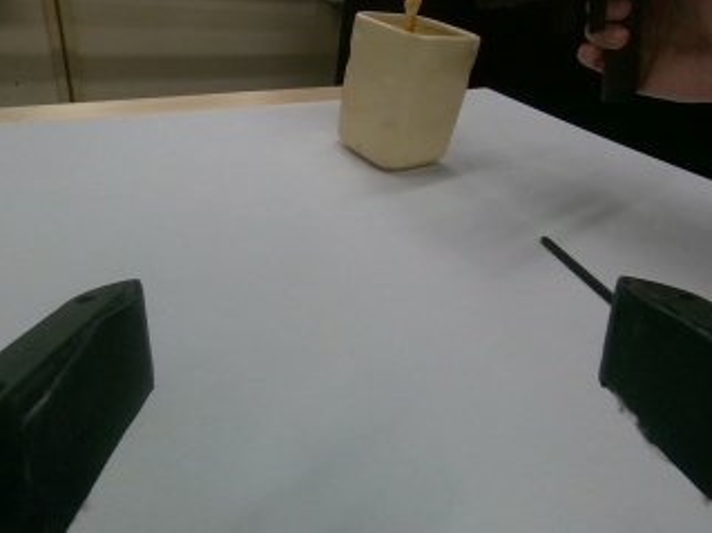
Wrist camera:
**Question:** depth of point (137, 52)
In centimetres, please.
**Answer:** 137.5

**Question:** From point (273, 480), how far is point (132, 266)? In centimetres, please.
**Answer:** 14.3

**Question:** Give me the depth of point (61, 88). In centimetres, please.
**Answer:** 128.9

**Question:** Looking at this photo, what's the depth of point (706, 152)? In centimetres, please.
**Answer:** 82.5

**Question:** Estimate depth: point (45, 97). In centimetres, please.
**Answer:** 127.1

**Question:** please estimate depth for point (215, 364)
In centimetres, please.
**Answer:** 21.1

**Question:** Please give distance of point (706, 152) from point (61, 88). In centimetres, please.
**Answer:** 150.1

